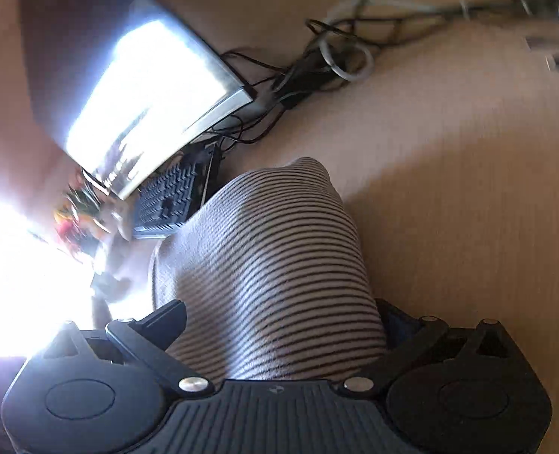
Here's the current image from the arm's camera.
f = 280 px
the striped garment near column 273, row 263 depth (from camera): 0.12 metres.
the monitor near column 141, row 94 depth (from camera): 0.28 metres.
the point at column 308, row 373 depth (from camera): 0.09 metres.
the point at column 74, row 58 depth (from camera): 0.25 metres.
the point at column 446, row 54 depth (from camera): 0.21 metres.
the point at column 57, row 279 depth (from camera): 1.50 metres.
